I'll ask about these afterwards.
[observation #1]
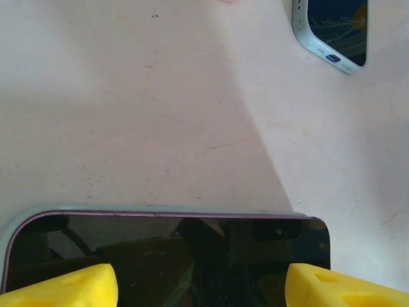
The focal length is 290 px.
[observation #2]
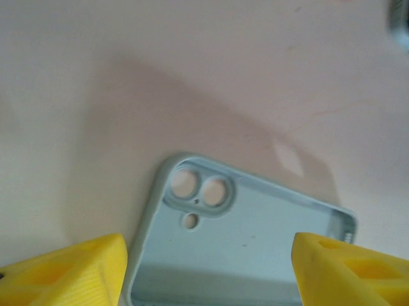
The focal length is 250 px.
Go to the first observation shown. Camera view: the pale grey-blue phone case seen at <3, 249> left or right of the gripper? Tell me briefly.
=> Left, I think.
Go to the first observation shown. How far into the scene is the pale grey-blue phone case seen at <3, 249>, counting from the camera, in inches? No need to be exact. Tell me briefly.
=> Close to 4 in.
